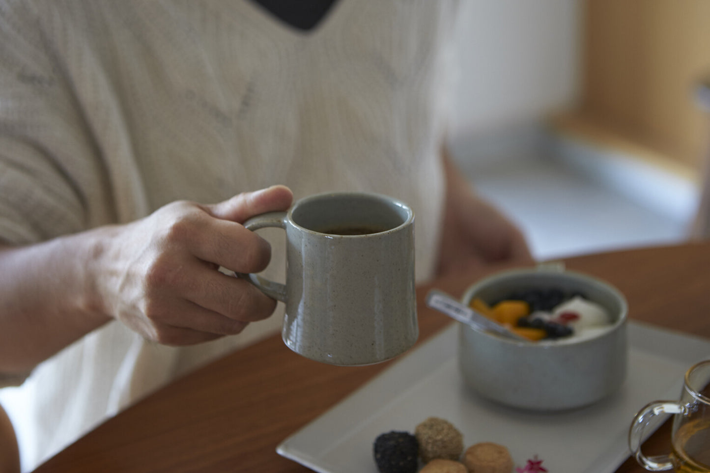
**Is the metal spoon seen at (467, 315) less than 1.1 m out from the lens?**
Yes

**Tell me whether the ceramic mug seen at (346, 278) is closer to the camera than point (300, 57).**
Yes

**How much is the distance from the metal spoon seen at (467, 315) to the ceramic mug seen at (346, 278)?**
Roughly 13.8 cm

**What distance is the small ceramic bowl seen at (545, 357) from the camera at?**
Roughly 70.9 cm

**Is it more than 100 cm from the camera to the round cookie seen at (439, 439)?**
No

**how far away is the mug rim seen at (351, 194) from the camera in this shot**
Roughly 67.1 cm

